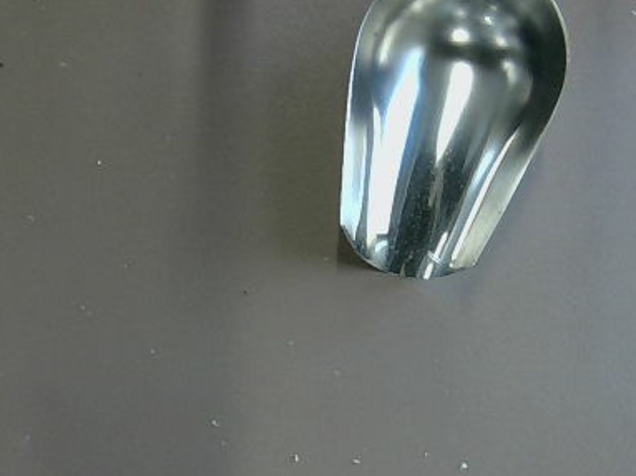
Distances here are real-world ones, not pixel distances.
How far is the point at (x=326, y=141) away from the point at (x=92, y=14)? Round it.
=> 13 centimeters
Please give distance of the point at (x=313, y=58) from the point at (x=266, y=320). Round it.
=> 13 centimeters
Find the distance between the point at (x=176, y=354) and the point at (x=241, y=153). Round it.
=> 10 centimeters
